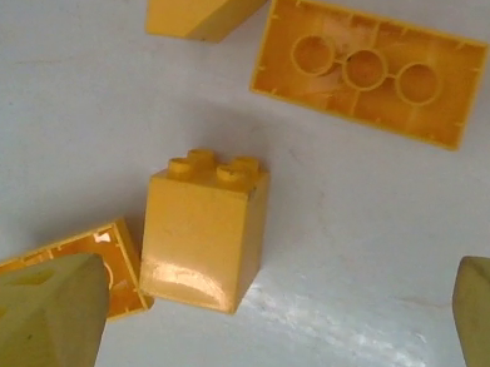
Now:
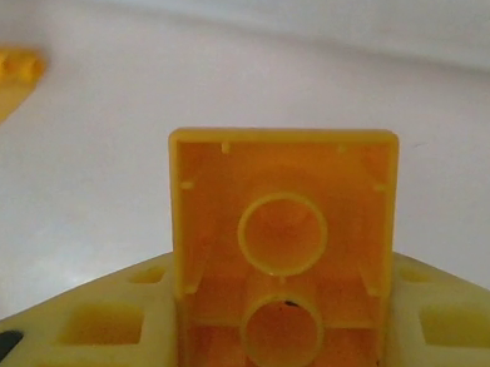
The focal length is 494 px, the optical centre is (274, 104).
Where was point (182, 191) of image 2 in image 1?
moved
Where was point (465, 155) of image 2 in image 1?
out of view
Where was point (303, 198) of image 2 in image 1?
moved
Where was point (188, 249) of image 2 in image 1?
moved
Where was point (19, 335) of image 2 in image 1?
on the gripper
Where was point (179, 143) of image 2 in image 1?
moved
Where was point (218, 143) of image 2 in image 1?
moved
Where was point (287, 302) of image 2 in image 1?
moved
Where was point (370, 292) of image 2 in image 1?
on the gripper
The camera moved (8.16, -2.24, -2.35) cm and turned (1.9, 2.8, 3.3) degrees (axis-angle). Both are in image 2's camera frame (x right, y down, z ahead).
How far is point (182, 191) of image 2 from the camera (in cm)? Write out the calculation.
In image 1: it moved, so can't triangulate
Estimated depth ≈ 7.2 cm
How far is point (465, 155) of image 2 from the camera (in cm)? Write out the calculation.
In image 1: out of view, so can't triangulate
Estimated depth ≈ 17.1 cm
